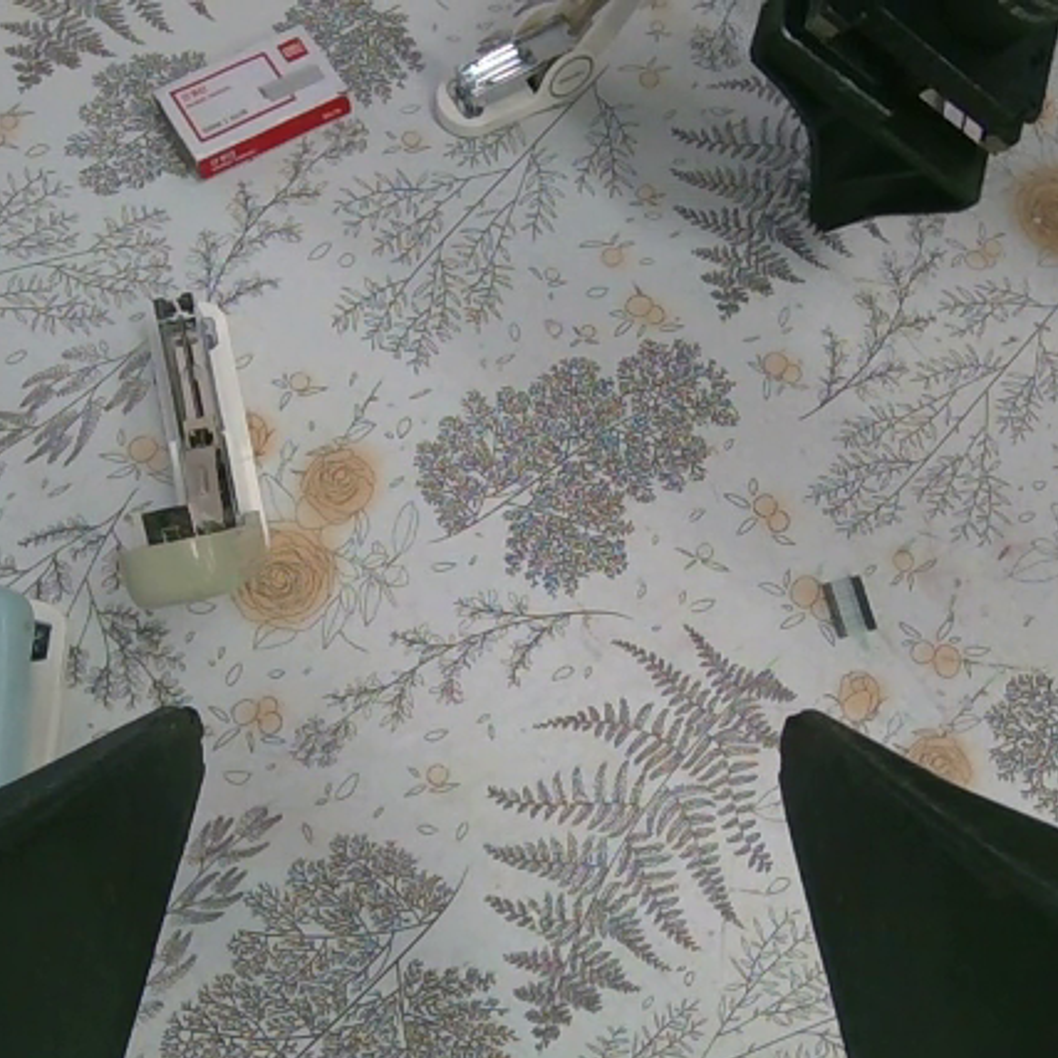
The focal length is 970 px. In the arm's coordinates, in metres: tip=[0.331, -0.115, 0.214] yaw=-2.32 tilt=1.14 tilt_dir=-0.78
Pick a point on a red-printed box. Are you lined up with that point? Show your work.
Red-printed box: at (246, 105)
Where the gripper would land if it went straight down: (446, 805)
Gap right in the image ≈ -0.086 m
Gap up in the image ≈ 0.270 m
Image right, in the arm's axes = (cos(yaw), sin(yaw)) = (cos(-2.32), sin(-2.32)) = (-0.681, -0.732)
Image up, in the arm's axes = (-sin(yaw), cos(yaw)) = (0.732, -0.681)
Move = gap right × image right + gap up × image up = -0.086 × (-0.681, -0.732) + 0.270 × (0.732, -0.681) = (0.256, -0.121) m
New position = tip + move = (0.331, -0.115) + (0.256, -0.121) = (0.587, -0.236) m
Length of the move = √(0.256² + (-0.121)²) = 0.283 m
Lined up (within 0.02 m)? 0.283 ≥ 0.02, so no
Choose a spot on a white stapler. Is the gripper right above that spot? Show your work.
White stapler: at (201, 543)
Where the gripper would land if it went straight down: (446, 805)
Gap right in the image ≈ -0.075 m
Gap up in the image ≈ 0.071 m
Image right, in the arm's axes = (cos(yaw), sin(yaw)) = (cos(-2.32), sin(-2.32)) = (-0.681, -0.732)
Image up, in the arm's axes = (-sin(yaw), cos(yaw)) = (0.732, -0.681)
Move = gap right × image right + gap up × image up = -0.075 × (-0.681, -0.732) + 0.071 × (0.732, -0.681) = (0.103, 0.007) m
New position = tip + move = (0.331, -0.115) + (0.103, 0.007) = (0.434, -0.108) m
Length of the move = √(0.103² + 0.007²) = 0.103 m
Lined up (within 0.02 m)? 0.103 ≥ 0.02, so no
